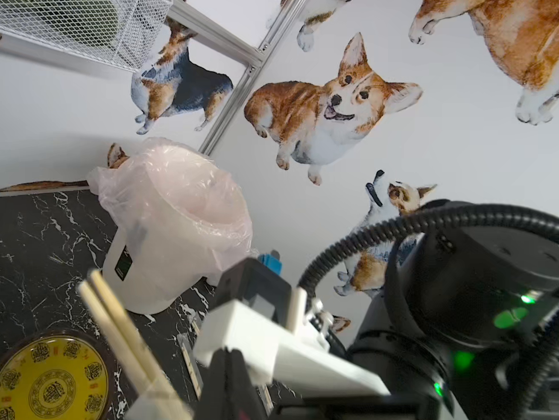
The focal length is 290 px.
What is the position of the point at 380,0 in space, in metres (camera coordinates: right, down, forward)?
(0.216, -0.435, 0.676)

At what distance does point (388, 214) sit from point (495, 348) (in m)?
0.548

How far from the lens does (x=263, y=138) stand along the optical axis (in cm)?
83.0

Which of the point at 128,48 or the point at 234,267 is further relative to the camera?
the point at 128,48

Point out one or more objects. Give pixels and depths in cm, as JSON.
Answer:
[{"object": "yellow bowl", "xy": [48, 392], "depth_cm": 32.8}]

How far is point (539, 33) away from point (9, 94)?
918 millimetres

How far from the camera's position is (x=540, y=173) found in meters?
0.609

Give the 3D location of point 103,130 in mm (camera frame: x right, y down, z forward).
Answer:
(-394, -166, 576)

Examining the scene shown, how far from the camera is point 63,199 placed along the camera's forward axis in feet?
1.757

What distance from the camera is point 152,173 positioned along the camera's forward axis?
387 mm

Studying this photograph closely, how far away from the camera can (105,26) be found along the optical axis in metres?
0.329

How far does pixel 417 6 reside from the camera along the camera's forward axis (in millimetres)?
653

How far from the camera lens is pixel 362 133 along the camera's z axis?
72.2 cm

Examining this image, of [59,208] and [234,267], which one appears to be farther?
[59,208]

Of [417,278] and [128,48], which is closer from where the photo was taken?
[417,278]

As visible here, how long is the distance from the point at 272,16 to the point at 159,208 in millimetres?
593

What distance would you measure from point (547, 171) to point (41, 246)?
91.2 cm

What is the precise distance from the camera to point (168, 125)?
0.720 metres
